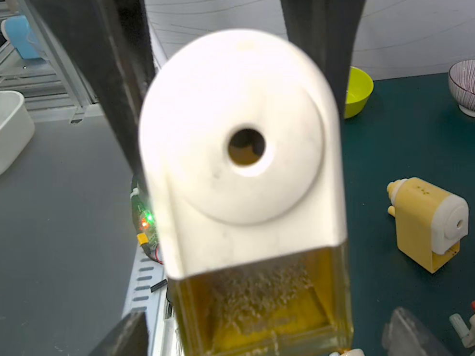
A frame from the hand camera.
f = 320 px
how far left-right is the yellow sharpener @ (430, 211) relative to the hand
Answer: Roughly 16.8 cm to the right for the yellow sharpener @ (430, 211).
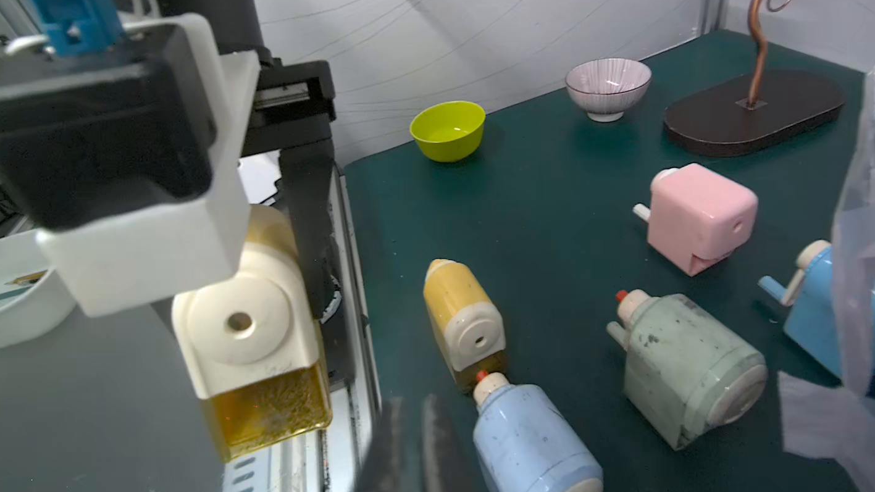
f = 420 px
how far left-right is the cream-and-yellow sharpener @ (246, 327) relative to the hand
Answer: Roughly 5.9 cm to the left for the cream-and-yellow sharpener @ (246, 327).
